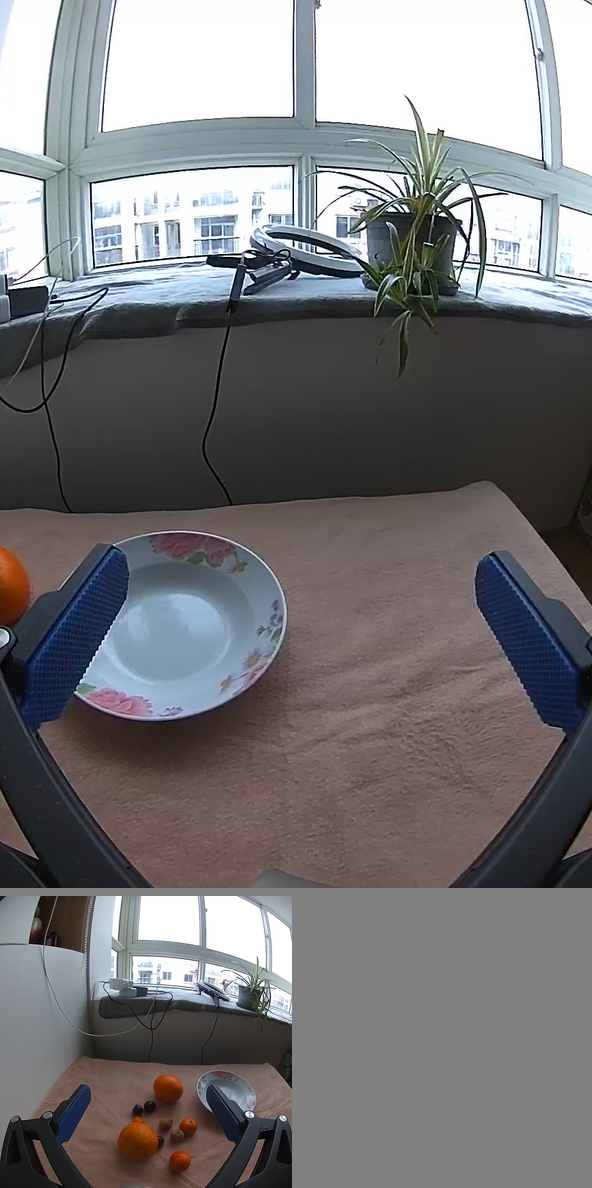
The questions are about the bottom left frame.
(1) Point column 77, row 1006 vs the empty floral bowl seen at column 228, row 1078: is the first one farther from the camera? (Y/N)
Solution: Y
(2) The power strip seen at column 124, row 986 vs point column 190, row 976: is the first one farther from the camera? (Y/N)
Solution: N
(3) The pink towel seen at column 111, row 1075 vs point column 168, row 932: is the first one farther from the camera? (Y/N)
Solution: N
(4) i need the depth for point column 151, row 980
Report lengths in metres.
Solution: 1.234 metres or so.
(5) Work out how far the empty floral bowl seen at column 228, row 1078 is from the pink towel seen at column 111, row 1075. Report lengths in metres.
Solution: My estimate is 0.357 metres.
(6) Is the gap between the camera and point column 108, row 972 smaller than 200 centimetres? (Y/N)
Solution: Y
